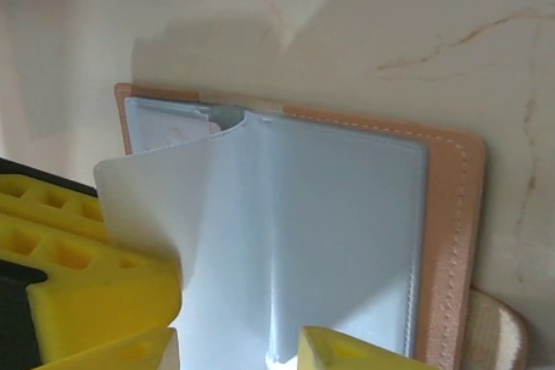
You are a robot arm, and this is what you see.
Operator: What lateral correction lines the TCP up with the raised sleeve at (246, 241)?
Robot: 0.1 inches right.
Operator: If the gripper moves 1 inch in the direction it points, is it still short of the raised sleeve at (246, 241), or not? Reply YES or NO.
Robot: YES.
